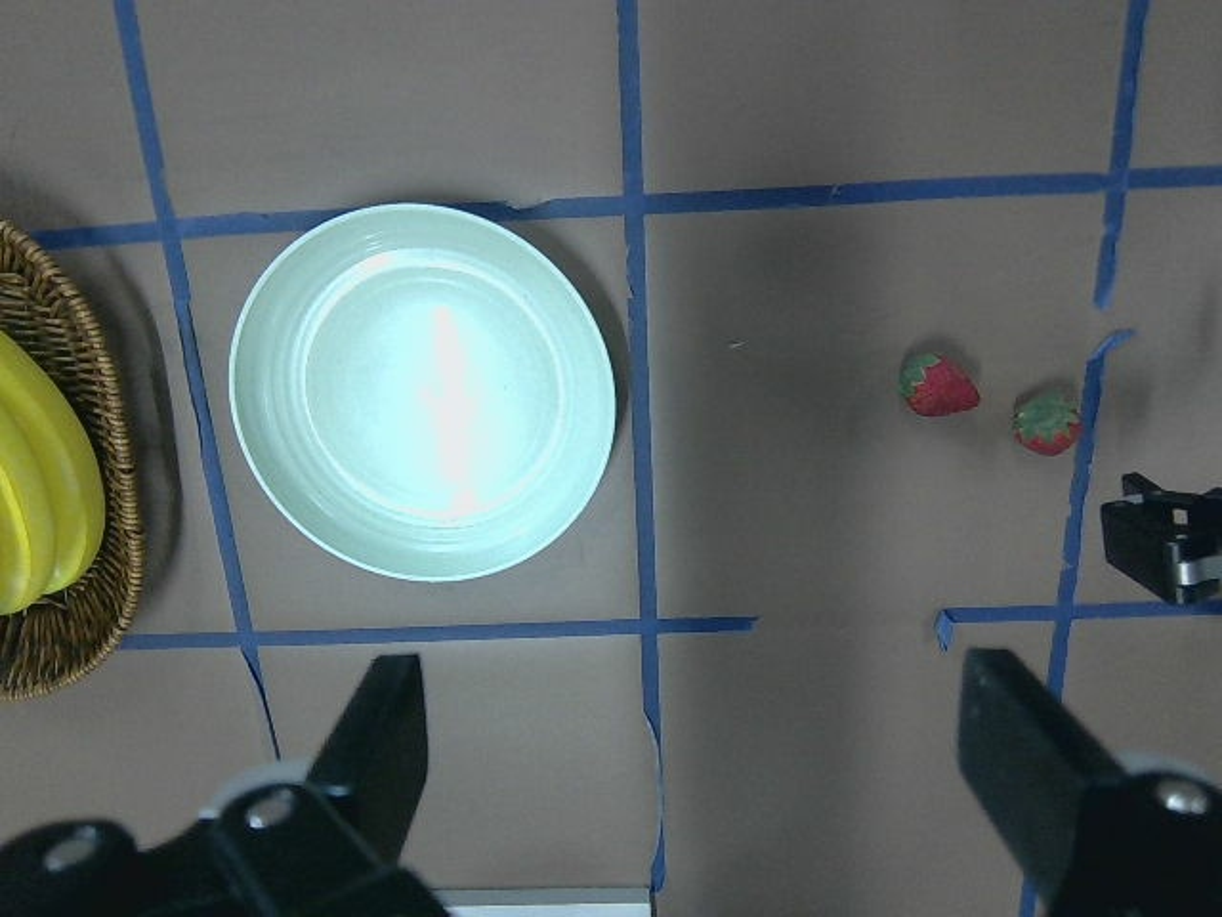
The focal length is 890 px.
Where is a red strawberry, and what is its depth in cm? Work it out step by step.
Location: (936, 386)
Edge pixels: (900, 384), (972, 384)
Size in pixels = 972 − 900 = 72 px
Real size ≈ 3.5 cm
Depth = focal length × real size / size in pixels = 890 × 3.5 / 72 = 43.3 cm
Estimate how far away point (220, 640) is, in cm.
52.7
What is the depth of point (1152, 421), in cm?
47.6
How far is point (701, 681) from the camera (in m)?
0.530
